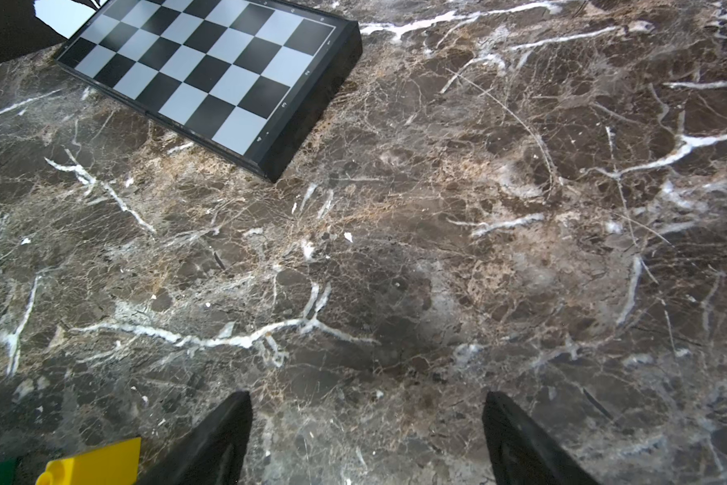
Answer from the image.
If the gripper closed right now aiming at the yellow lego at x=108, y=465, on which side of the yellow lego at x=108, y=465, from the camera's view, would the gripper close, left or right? right
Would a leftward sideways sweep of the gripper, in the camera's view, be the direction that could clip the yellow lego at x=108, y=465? yes
